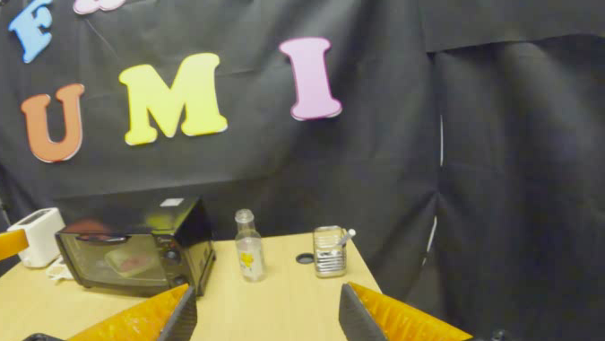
additional distance point (384,176) beyond the oven at (135,257) (centimetres)	45
straight-line distance the oven at (135,257) to point (464,268) (centimetres)	103
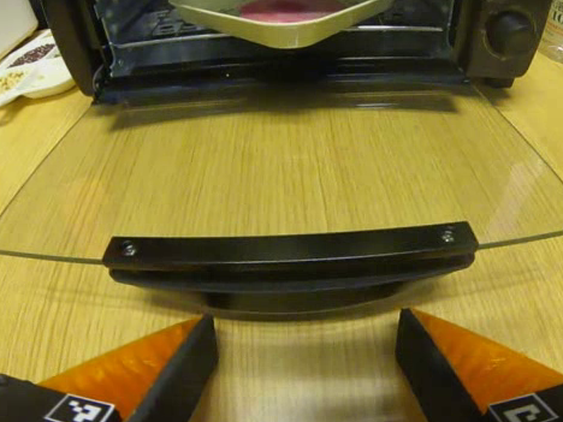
straight-line distance point (455,64) to point (428,310) (centimetres)	18
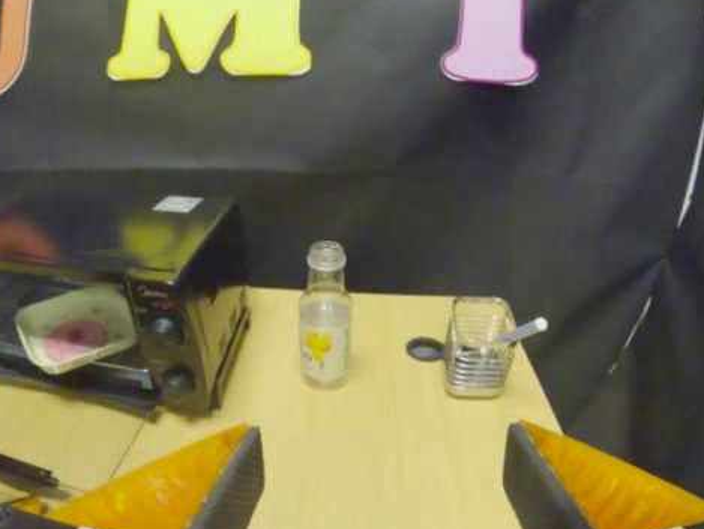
straight-line distance the oven at (95,299) to point (155,77) (centimetres)	42
